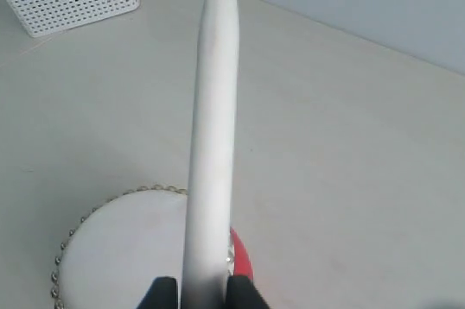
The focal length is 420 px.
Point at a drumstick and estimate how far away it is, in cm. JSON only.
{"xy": [210, 176], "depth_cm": 11.0}
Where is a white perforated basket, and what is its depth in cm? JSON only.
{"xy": [42, 17], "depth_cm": 74.8}
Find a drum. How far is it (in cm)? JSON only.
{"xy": [129, 243], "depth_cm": 28.9}
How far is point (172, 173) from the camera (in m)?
0.484
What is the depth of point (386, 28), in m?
0.540
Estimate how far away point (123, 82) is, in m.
0.630
